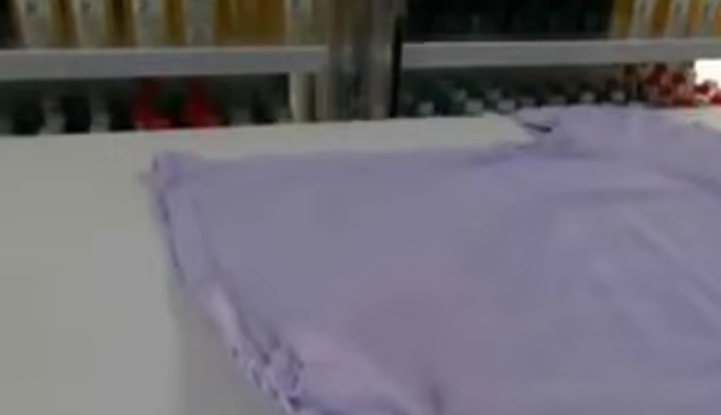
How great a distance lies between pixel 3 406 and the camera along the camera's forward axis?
1.098 ft

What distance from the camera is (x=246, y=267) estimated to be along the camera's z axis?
44.3cm

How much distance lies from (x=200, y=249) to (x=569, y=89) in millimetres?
1268

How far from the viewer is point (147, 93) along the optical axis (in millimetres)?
1274

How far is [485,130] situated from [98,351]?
1.376 feet

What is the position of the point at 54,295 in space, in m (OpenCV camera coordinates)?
(-0.163, 0.047, 0.412)

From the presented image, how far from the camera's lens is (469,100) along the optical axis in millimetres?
1413

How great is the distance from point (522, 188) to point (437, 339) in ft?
0.661

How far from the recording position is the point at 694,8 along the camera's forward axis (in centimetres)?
140.0

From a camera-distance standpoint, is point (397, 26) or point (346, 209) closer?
point (346, 209)

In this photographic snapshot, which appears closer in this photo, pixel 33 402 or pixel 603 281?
pixel 33 402

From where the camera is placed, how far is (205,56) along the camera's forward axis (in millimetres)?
1136

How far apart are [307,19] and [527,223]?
75.4cm

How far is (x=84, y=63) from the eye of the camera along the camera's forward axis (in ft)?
3.571

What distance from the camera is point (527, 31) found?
132.7cm

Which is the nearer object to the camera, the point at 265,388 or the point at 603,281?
the point at 265,388

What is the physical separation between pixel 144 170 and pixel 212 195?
0.235 ft

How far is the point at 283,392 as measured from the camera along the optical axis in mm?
342

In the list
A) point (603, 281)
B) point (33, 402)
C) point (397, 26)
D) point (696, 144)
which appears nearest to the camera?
point (33, 402)

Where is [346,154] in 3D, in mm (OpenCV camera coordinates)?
(-10, -40, 598)

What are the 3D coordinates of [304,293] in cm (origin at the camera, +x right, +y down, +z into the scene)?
(-3.0, 4.8, 42.2)

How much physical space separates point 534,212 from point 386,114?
64.2 cm

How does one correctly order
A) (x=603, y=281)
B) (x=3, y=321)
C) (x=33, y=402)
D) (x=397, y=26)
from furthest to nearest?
(x=397, y=26)
(x=603, y=281)
(x=3, y=321)
(x=33, y=402)
